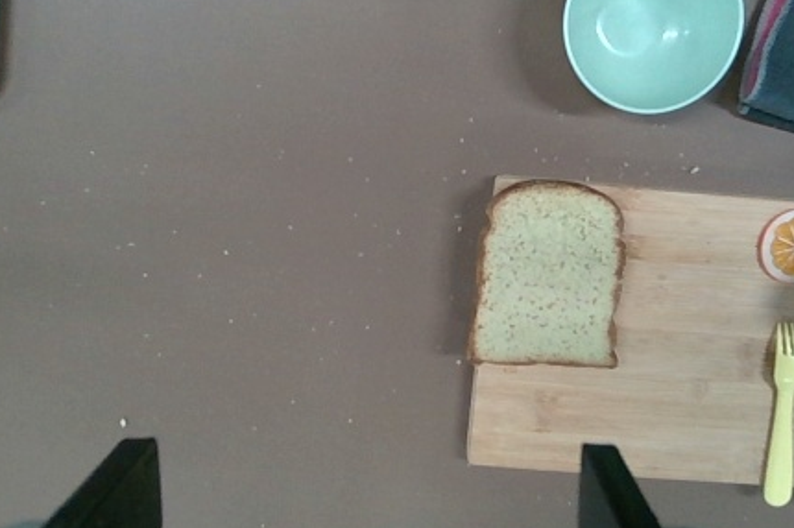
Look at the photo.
What is the full left/right, up/down, forward/back move of the jaws toward the blue bowl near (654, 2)? Answer in a sentence. Answer: The TCP reaches the blue bowl after a tool-frame translation of 0.177 metres right, 0.159 metres up and 0.357 metres forward.
What distance is the smaller bread slice near (553, 242) from the robot's fingertips? Answer in a sentence. Answer: The separation between the fingertips and the smaller bread slice near (553, 242) measures 0.376 metres.
